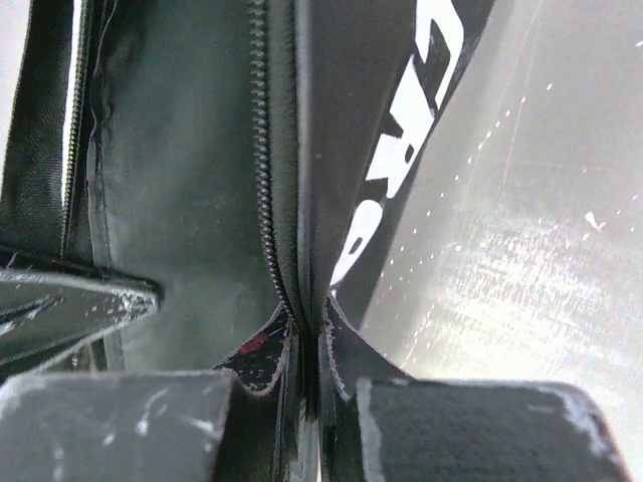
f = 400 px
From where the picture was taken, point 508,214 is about 26 centimetres away.
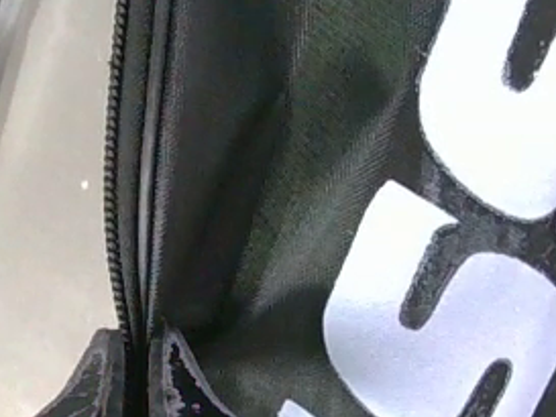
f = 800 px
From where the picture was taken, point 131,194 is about 13 centimetres away.
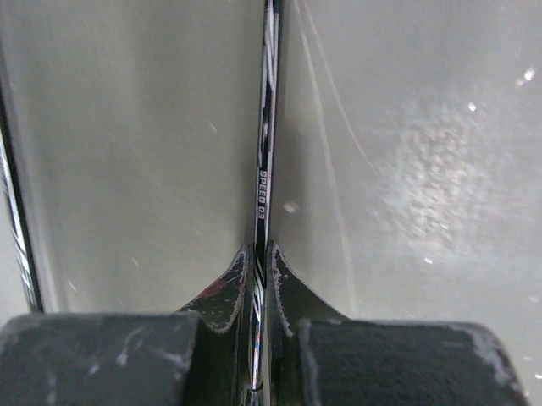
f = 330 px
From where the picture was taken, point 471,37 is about 12 centimetres away.
